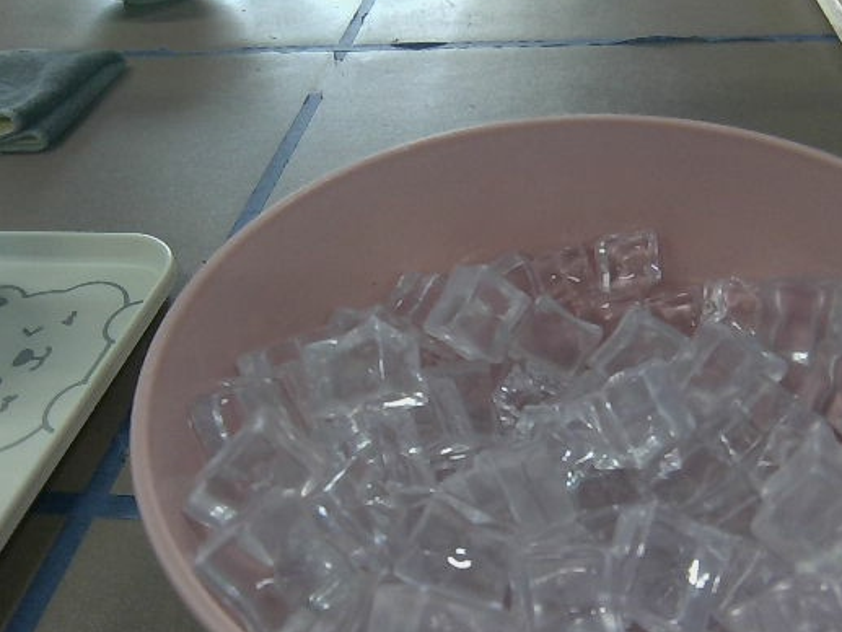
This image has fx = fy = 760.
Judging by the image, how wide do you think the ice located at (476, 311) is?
1.0 in or so.
